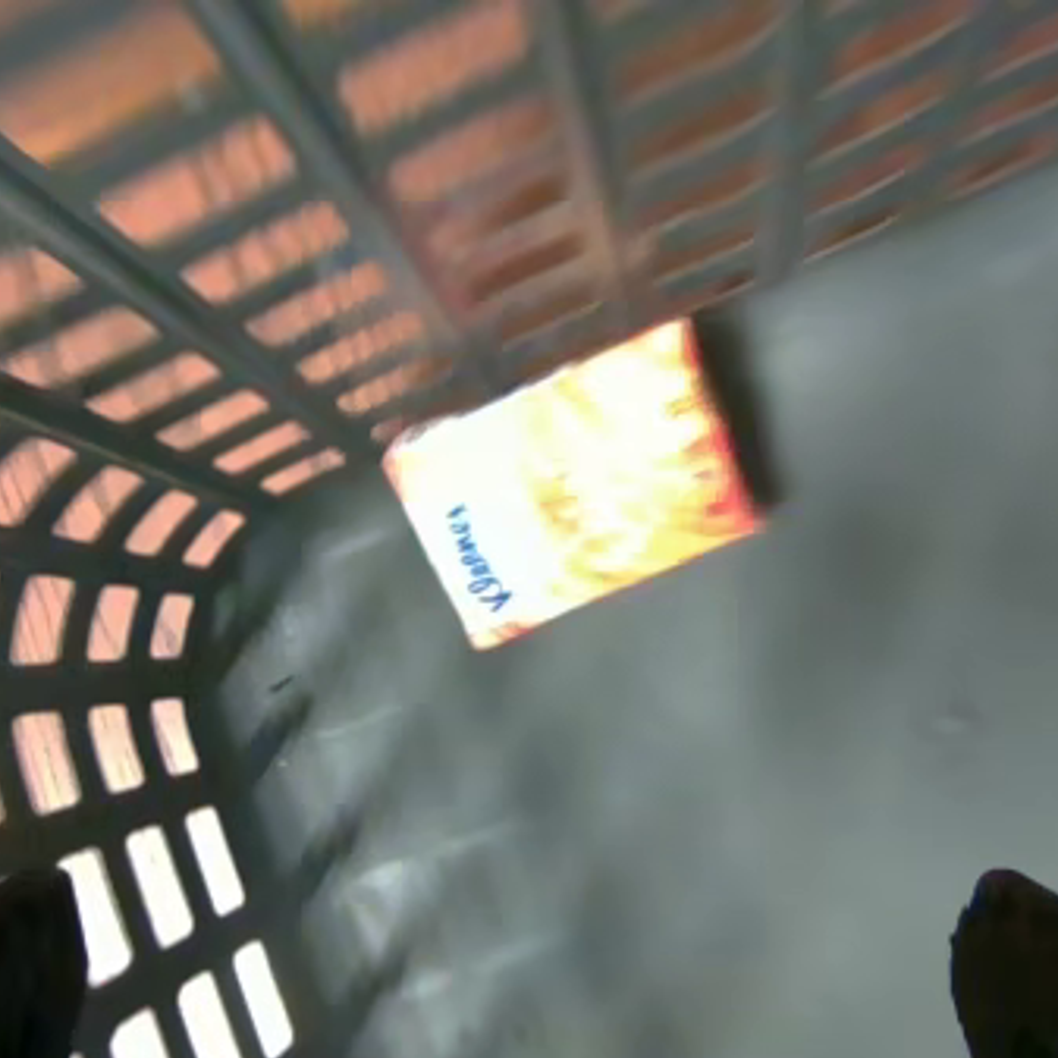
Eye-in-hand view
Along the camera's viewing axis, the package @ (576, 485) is 22.8 centimeters out.
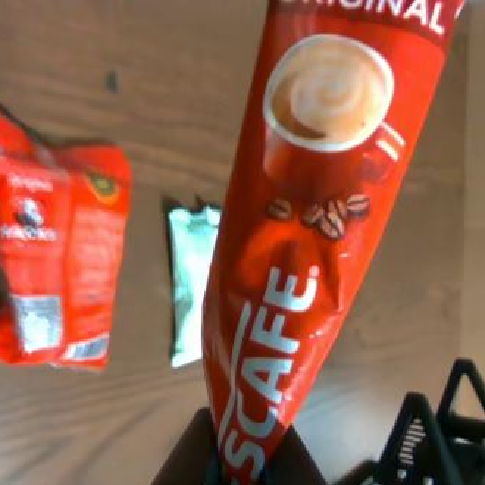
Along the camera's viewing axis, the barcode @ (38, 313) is 27.1 centimeters out.
